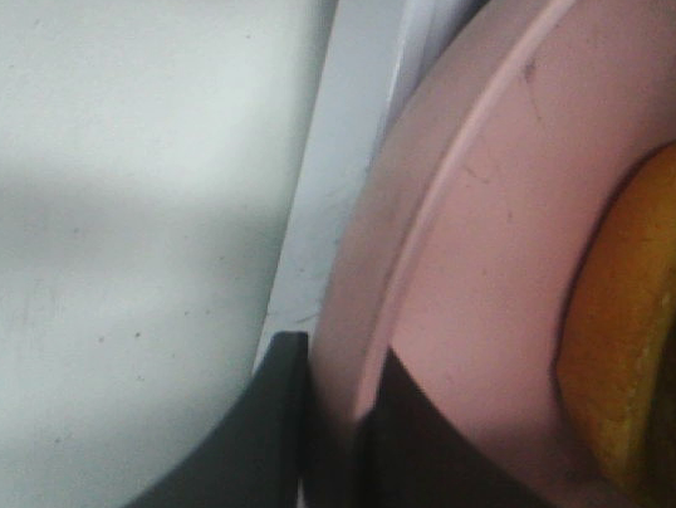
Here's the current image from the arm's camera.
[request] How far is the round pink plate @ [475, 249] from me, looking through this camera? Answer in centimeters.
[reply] around 13.2 centimeters
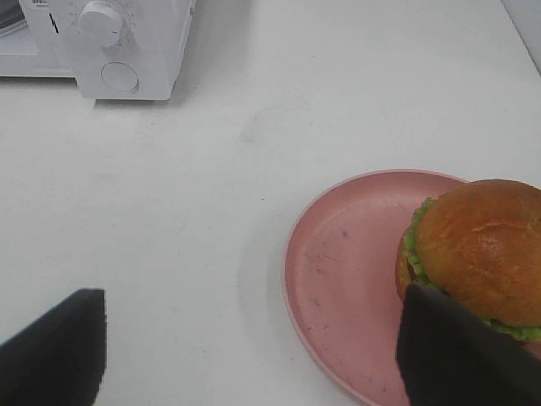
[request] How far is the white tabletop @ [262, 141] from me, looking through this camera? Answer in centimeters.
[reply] around 50.0 centimeters
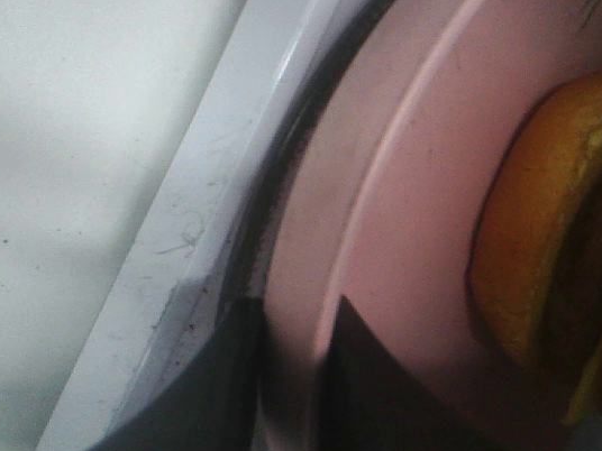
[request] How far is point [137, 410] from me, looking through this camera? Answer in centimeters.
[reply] around 12.7 centimeters
